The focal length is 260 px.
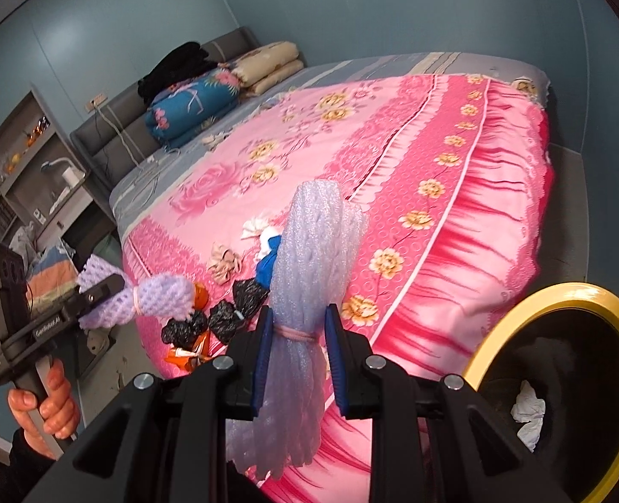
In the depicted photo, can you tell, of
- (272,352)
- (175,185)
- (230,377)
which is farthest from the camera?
(175,185)

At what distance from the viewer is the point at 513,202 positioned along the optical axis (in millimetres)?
327

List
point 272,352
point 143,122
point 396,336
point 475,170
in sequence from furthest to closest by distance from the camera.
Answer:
1. point 143,122
2. point 475,170
3. point 396,336
4. point 272,352

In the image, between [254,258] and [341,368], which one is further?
[254,258]

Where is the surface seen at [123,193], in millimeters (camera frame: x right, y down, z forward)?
(-1175, -364, 1332)

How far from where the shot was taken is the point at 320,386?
115 mm

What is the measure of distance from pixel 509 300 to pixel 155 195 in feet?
4.17

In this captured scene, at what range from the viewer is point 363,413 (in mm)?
65

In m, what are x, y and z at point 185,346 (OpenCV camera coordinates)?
(-0.192, 0.149, 0.358)

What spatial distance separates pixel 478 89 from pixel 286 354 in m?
0.83

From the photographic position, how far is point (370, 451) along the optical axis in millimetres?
213

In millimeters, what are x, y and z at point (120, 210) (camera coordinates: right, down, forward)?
(-1027, -219, 1150)

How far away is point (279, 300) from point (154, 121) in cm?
176.4

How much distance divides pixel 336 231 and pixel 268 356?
0.202 ft

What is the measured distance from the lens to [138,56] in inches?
53.03

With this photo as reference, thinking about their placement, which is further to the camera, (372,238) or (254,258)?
(254,258)

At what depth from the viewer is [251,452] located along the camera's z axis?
3.39 inches

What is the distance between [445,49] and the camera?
1028mm

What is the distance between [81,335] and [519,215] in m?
1.99

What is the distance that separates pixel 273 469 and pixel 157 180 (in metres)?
1.42

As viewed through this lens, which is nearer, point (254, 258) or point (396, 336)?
point (396, 336)

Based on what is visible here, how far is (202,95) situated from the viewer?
1.30 m

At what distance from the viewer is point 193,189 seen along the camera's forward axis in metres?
0.84
